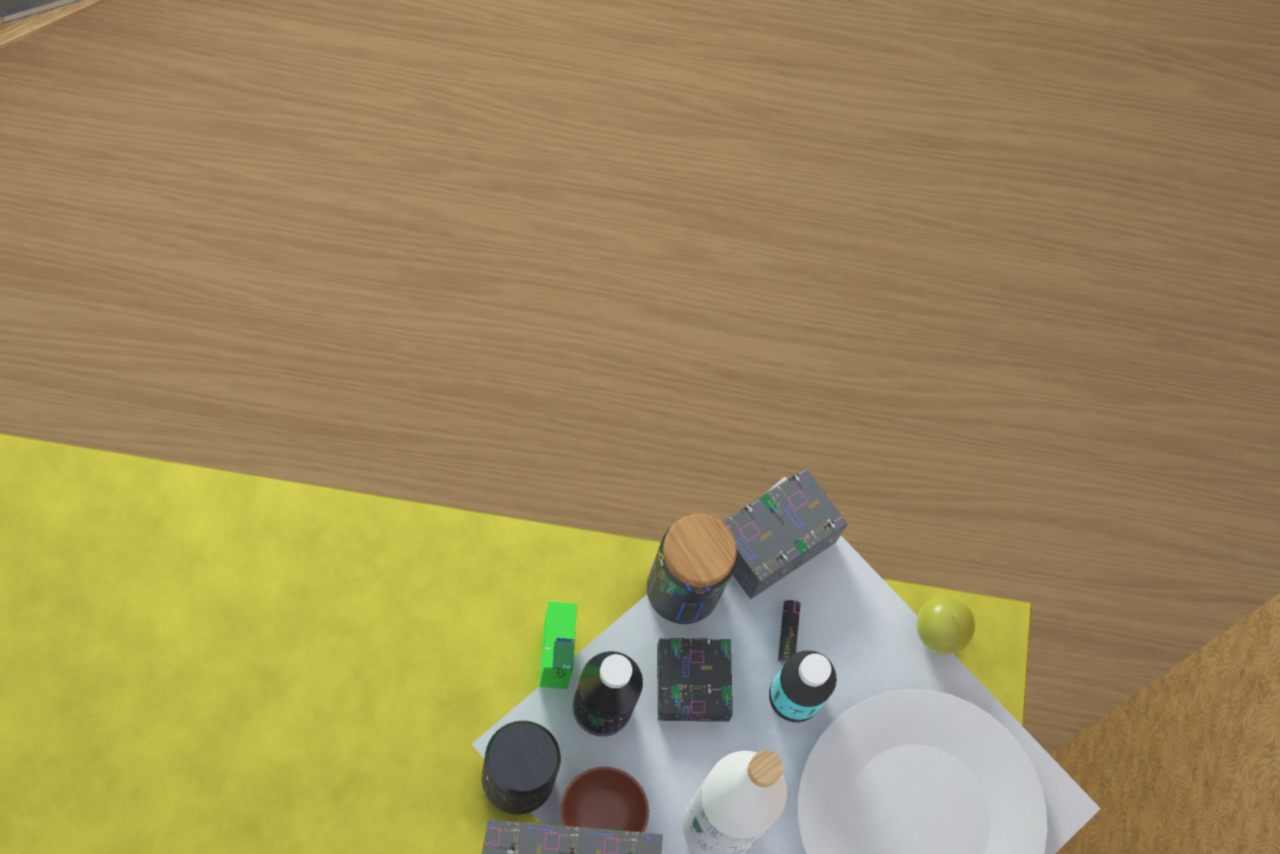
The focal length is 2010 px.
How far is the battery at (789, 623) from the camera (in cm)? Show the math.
True size ~ 6.5 cm
Opposite edges: (786, 660), (792, 600)
Size in pixels = sqrt((792 - 786)**2 + (660 - 600)**2) = 60 px
Distance = focal length * true size / size in pixels = 2010 * 6.5 / 60 = 217.8 cm
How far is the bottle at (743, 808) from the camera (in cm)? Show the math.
True size ~ 7.2 cm
Opposite edges: (705, 781), (768, 826)
Size in pixels = sqrt((768 - 705)**2 + (826 - 781)**2) = 77 px
Distance = focal length * true size / size in pixels = 2010 * 7.2 / 77 = 187.9 cm
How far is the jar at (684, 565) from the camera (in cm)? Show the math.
True size ~ 7.7 cm
Opposite edges: (657, 552), (725, 586)
Size in pixels = sqrt((725 - 657)**2 + (586 - 552)**2) = 76 px
Distance = focal length * true size / size in pixels = 2010 * 7.7 / 76 = 203.6 cm
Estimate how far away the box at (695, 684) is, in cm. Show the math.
True size ~ 8.5 cm
Opposite edges: (695, 638), (695, 720)
Size in pixels = 720 - 638 = 82 px
Distance = focal length * true size / size in pixels = 2010 * 8.5 / 82 = 208.4 cm
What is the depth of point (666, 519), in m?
3.15
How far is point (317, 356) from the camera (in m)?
3.19
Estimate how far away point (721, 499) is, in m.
3.17
